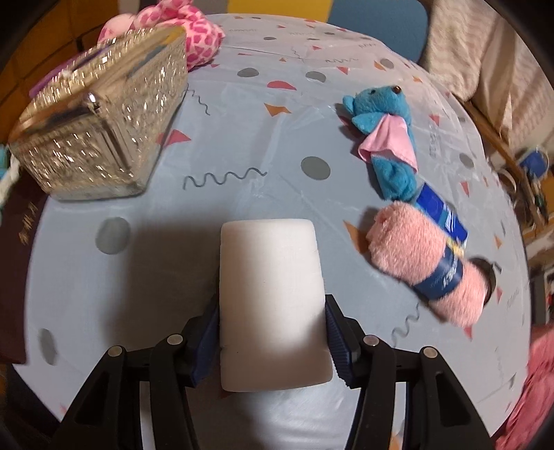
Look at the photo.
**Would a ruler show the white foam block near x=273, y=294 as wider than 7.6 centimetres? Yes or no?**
No.

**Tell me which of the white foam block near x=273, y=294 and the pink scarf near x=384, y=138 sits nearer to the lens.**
The white foam block.

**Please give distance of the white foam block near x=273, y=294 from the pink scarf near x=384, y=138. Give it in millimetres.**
174 millimetres.

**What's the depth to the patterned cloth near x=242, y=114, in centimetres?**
18.7 centimetres.

